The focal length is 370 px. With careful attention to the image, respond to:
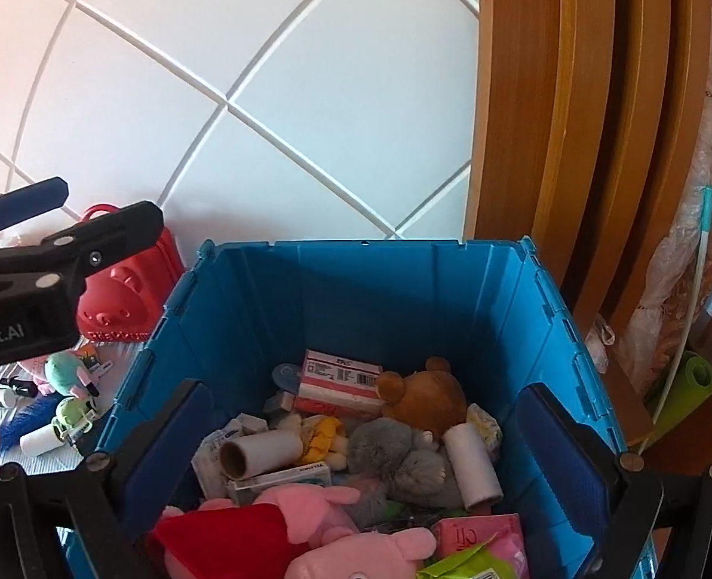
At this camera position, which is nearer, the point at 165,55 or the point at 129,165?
the point at 165,55

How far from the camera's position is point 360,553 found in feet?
0.710

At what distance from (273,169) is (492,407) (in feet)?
1.813

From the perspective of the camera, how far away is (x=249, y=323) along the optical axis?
19.93 inches

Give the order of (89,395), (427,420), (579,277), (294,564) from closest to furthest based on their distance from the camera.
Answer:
(294,564) → (427,420) → (89,395) → (579,277)

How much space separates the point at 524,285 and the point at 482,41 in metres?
0.387

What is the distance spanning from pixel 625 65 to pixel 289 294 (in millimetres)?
675

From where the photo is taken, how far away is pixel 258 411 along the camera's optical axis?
0.522m

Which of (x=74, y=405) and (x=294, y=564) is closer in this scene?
(x=294, y=564)

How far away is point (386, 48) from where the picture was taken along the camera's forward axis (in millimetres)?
527

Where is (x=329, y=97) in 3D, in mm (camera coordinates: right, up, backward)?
(-47, 335, -580)

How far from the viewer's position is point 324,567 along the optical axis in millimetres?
199

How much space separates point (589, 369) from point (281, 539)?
278 millimetres

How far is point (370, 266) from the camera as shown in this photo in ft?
1.477

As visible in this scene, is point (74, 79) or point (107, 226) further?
point (74, 79)

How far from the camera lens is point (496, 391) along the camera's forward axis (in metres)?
0.442

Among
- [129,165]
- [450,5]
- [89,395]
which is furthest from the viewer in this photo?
[129,165]

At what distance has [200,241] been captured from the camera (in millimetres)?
742

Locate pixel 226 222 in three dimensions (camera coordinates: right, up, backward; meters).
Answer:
(-0.268, 0.137, -0.721)

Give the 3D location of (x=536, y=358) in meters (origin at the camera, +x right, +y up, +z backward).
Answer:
(0.186, -0.072, -0.343)

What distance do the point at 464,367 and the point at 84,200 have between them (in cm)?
85.0

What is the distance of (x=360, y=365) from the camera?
0.529 m

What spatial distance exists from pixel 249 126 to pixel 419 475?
612mm
